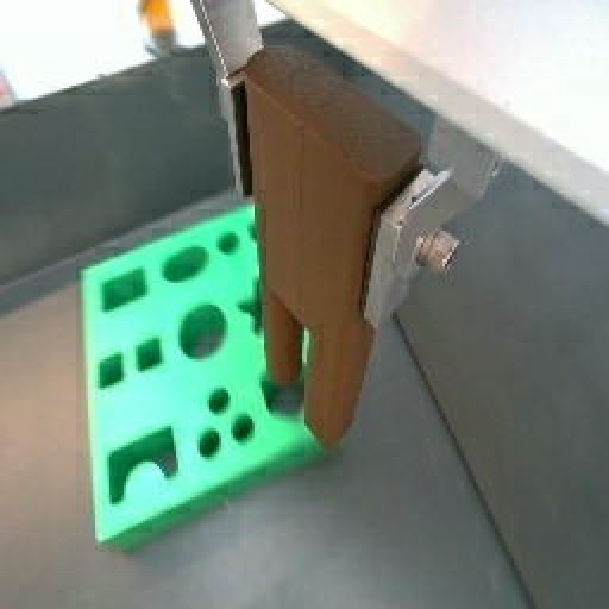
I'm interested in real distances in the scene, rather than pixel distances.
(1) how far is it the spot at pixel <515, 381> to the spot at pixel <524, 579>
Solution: 129 mm
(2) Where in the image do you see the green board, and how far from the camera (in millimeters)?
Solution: <172, 400>, 358 mm
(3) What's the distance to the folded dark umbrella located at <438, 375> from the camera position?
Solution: The camera can't see the folded dark umbrella from here.
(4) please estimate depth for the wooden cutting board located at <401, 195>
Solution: I don't see the wooden cutting board anywhere in the frame.
